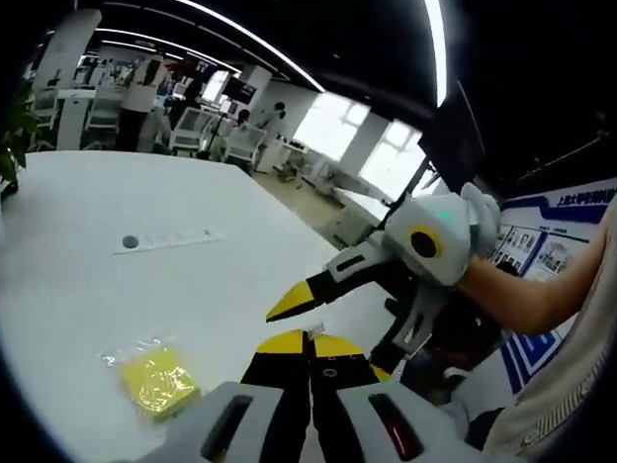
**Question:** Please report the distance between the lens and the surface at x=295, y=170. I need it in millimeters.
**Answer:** 4634

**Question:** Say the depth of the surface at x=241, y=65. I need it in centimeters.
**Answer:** 499.4

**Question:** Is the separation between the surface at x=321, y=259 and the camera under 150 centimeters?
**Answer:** Yes.

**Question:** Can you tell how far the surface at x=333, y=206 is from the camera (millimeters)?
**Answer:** 4787

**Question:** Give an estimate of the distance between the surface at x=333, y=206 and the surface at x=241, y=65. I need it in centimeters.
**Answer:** 557.4

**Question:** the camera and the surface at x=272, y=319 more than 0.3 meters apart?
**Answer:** No.

